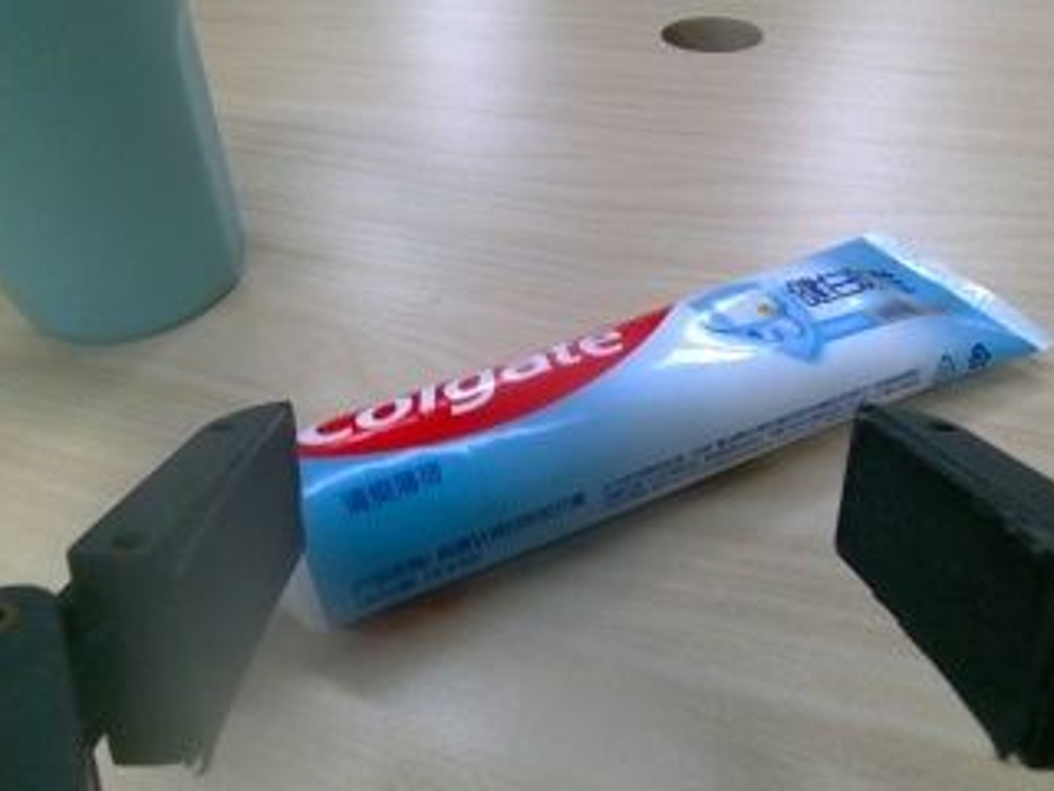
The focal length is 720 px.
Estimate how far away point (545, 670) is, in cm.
13.3
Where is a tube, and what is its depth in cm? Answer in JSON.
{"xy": [462, 472], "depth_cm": 12.9}
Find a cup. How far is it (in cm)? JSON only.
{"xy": [27, 103], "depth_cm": 15.5}
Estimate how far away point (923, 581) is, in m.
0.070
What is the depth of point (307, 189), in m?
0.265
